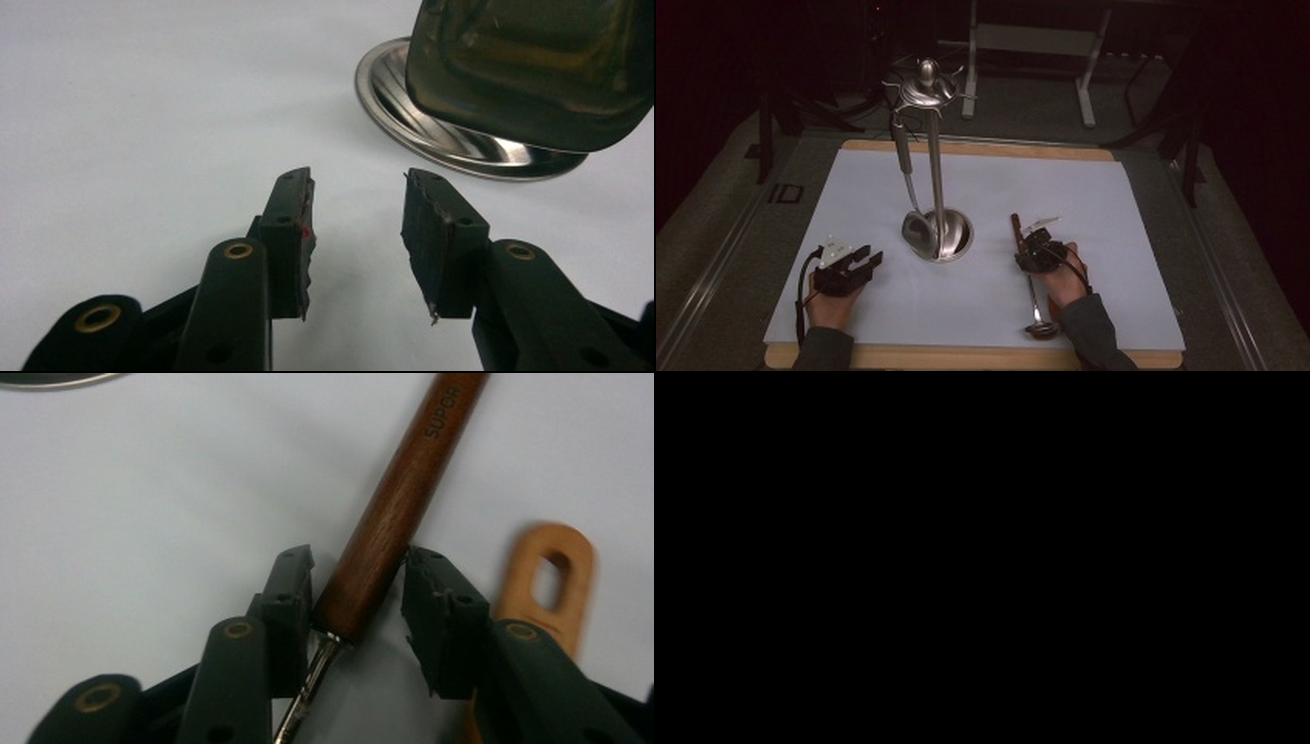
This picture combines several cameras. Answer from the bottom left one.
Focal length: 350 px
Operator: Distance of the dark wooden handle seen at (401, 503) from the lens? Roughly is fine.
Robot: About 10 cm.
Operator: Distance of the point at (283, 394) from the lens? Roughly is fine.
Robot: About 13 cm.
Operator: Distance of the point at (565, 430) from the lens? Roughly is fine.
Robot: About 13 cm.
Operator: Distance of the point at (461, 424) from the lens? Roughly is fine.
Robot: About 12 cm.
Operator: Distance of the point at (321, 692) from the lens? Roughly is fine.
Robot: About 11 cm.
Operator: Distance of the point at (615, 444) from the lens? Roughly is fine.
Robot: About 13 cm.
